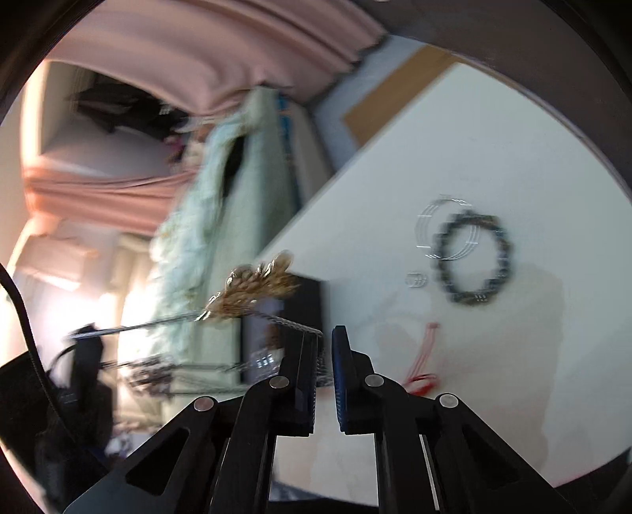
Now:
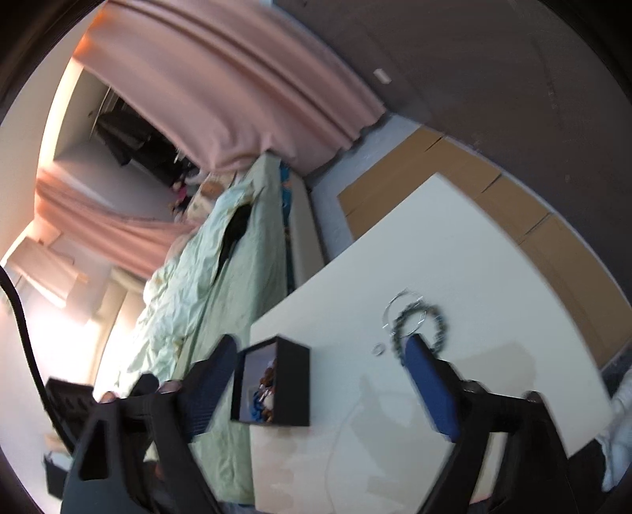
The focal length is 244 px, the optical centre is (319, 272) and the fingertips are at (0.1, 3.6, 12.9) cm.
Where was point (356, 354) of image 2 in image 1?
[383, 286]
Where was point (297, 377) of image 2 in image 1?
[309, 322]
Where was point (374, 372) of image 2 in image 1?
[410, 310]
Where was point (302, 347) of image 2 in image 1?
[312, 280]
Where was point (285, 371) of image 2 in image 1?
[293, 312]
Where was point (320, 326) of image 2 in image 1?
[333, 253]
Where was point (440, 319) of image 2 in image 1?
[501, 235]
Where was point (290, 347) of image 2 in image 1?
[297, 282]
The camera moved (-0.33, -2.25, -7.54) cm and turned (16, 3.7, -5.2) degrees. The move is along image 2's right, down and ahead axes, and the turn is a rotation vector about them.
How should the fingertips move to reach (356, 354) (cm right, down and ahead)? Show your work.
In image 1: (383, 286)
Lens distortion: small
With the camera's turn undone = (383, 286) rotated by (-16, -3.7, 5.2) degrees = (365, 362)
Parallax in x = 365 − 356 = 9 px, too small to triangulate
Depth ≈ 27.4 cm
Right of the camera ≈ 4.4 cm
Down from the camera ≈ 9.7 cm
From the fingertips = (right, down, depth) − fingertips = (4.4, 9.7, 27.4) − (0.1, 3.6, 12.9) = (4.3, 6.1, 14.5) cm
Between the fingers? no
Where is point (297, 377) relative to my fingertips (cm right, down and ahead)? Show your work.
In image 1: (309, 322)
Lens distortion: too large to triangulate
Depth ≈ 29.1 cm
Right of the camera ≈ -2.8 cm
Down from the camera ≈ 13.5 cm
From the fingertips = (right, down, depth) − fingertips = (-2.8, 13.5, 29.1) − (0.1, 3.6, 12.9) = (-2.9, 9.9, 16.2) cm
Between the fingers? no
